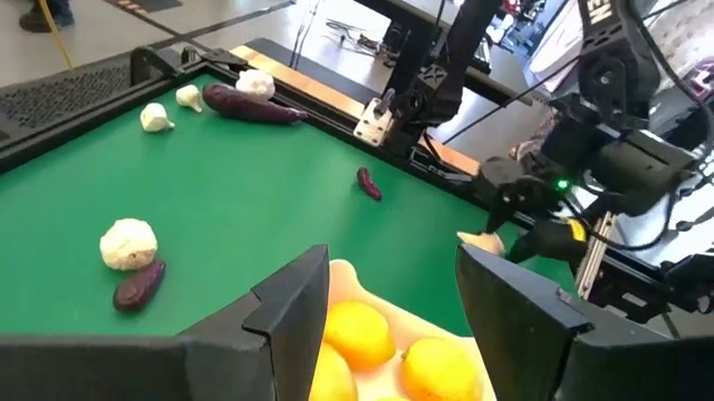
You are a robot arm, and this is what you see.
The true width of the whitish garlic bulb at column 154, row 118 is 3 centimeters.
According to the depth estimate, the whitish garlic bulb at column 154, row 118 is 46 centimeters from the camera.
